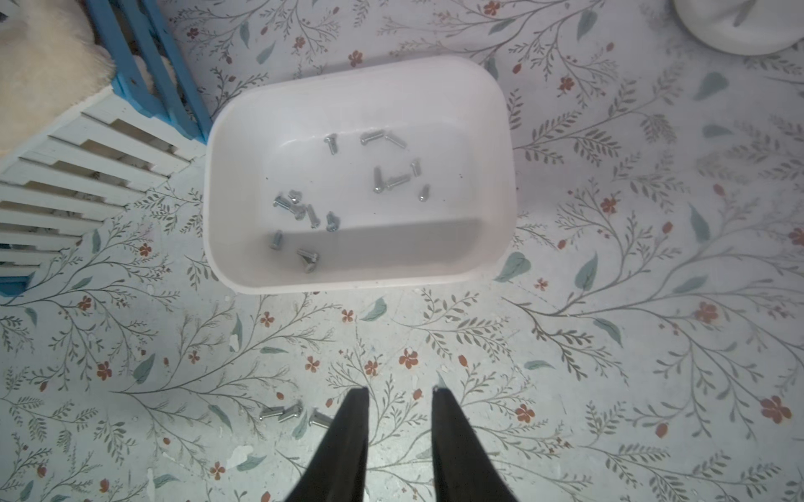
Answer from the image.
How far forward of the tool tip is the dozen small silver screws, along the tool axis?
A. 8 inches
B. 4 inches
Answer: A
Is the box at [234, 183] right of the gripper or left of it?
A. right
B. left
Answer: B
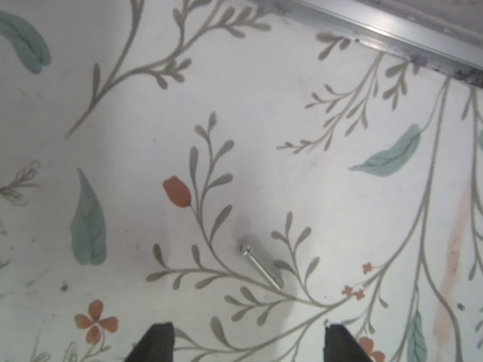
How far forward of the tool tip is the lone pin-like screw at [257, 260], along the tool axis? A rough figure will do.
Answer: 1 inch
